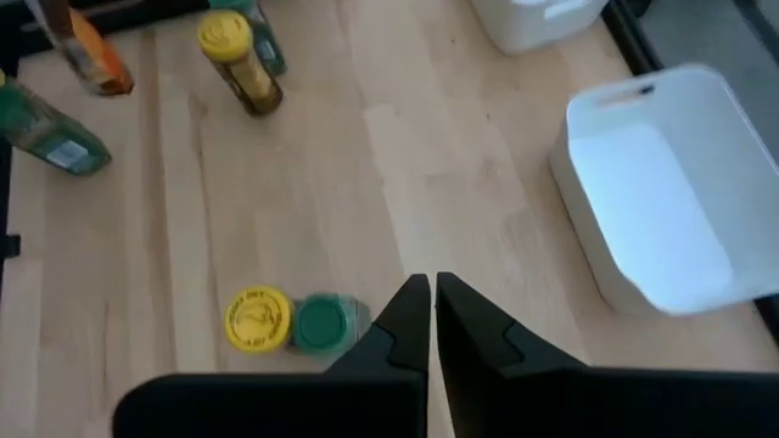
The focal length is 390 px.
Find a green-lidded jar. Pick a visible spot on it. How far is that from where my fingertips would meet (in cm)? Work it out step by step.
Where the fingertips would meet: at (428, 288), depth ≈ 10.9 cm
Green-lidded jar: at (39, 129), depth ≈ 37.6 cm
Forward = object depth − fingertip depth = 37.6 − 10.9 = 26.7 cm
Right of the fingertips ≈ -34.9 cm
Down from the fingertips ≈ -10.7 cm
Distance = √(forward² + right² + down²) = √(26.7² + (-34.9)² + (-10.7)²) = 45.2 cm
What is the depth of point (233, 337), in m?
0.276
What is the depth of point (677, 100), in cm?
36.5
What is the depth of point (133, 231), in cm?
42.3
